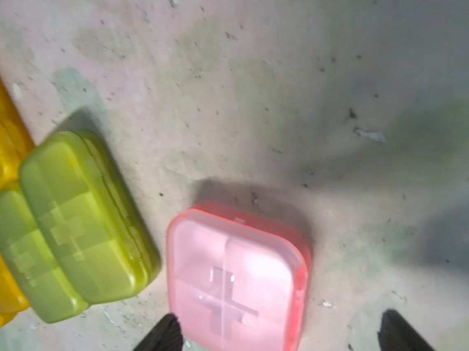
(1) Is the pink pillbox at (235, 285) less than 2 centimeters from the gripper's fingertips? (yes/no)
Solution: no
